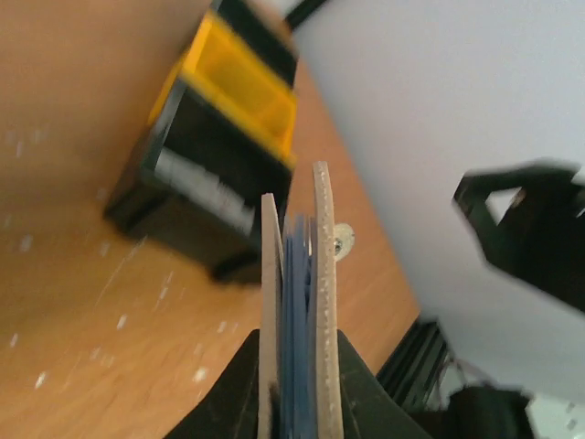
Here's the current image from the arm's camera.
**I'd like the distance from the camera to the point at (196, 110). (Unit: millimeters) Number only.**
309

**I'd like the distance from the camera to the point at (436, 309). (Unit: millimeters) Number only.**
712

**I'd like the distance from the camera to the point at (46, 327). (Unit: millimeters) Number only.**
221

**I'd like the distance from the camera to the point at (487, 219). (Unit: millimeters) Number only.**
172

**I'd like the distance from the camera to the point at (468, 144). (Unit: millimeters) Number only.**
658

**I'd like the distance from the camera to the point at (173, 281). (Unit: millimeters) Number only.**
306

